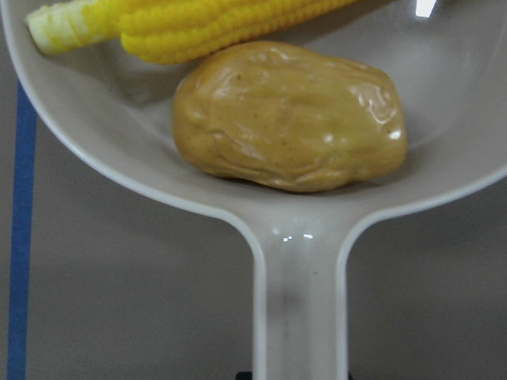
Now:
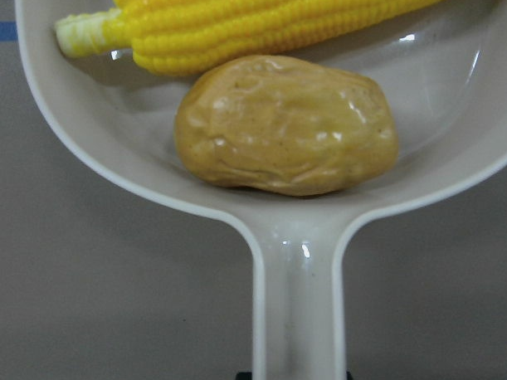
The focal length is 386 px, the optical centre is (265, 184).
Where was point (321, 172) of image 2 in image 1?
moved
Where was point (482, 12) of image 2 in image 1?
out of view
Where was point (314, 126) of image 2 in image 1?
moved
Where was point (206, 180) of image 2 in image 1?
moved
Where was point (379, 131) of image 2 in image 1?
moved
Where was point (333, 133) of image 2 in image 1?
moved
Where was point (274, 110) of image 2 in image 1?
moved
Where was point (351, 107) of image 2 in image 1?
moved
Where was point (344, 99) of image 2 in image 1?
moved
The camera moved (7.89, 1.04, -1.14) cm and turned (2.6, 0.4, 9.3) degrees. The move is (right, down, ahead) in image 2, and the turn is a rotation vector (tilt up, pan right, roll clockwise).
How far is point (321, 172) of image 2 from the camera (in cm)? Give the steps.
In image 1: it moved, so can't triangulate
Depth ≈ 15.2 cm
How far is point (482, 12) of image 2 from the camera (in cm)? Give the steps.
In image 1: out of view, so can't triangulate
Depth ≈ 19.2 cm
